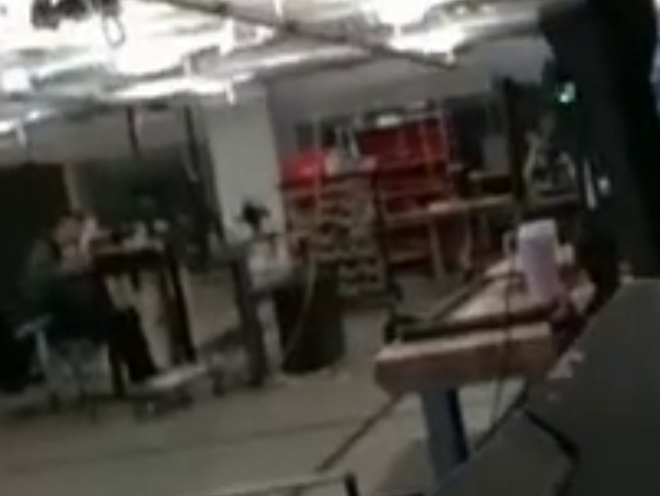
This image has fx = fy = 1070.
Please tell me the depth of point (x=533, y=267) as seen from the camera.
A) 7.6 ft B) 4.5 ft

A)

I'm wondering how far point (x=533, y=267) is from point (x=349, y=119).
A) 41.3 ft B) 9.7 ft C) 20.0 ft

B)

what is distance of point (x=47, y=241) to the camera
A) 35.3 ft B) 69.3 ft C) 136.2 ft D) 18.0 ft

D)

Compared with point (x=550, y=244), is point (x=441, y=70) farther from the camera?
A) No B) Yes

B)

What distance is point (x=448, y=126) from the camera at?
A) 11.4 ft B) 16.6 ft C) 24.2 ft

B)

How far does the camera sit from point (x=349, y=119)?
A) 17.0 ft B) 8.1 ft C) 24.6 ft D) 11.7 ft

A)

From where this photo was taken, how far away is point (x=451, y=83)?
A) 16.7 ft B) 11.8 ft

A)

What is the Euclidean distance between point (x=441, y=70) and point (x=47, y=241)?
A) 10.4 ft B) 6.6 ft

B)

